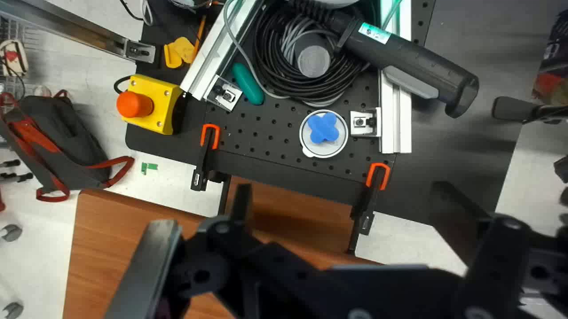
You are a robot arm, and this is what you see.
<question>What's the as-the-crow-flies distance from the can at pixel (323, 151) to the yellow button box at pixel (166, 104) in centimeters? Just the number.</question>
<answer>24.8</answer>
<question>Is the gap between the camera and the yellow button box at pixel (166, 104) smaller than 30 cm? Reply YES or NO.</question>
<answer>NO</answer>
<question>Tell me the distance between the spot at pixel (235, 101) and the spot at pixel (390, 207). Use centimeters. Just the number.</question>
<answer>29.1</answer>
